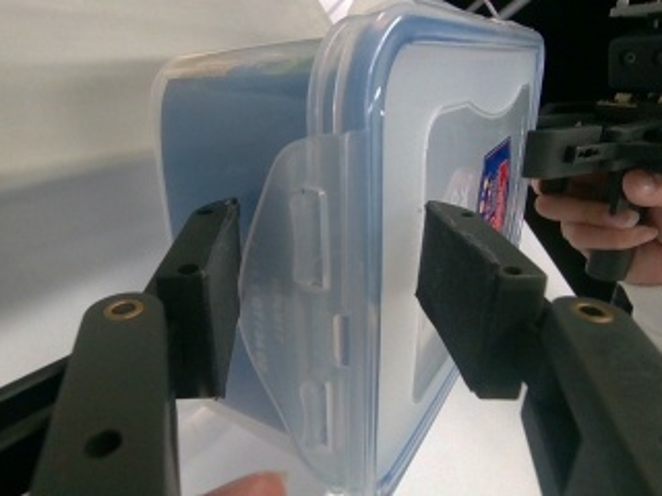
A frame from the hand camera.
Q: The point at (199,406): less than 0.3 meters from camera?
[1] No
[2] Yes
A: [2]
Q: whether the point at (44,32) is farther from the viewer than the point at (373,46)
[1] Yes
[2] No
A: [1]
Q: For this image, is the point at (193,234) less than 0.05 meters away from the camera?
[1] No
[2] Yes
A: [1]
